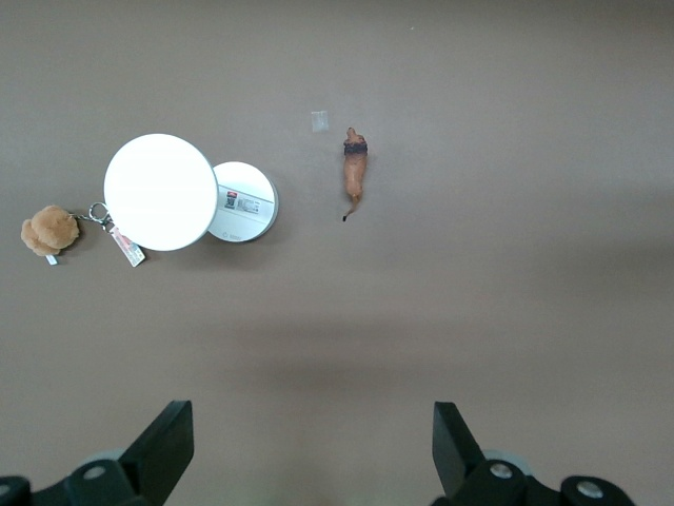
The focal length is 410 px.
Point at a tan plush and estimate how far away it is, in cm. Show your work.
Location: (53, 229)
Endpoints: (29, 246), (70, 215)
Span in pixels = √((70 - 29)² + (246 - 215)²) = 51 px
Physical span ≈ 7.3 cm
Distance from the camera = focal length × physical span / span in pixels = 410 × 7.3 / 51 = 58.7 cm
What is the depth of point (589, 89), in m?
0.612
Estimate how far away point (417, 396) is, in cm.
65.9
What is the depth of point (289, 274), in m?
0.641
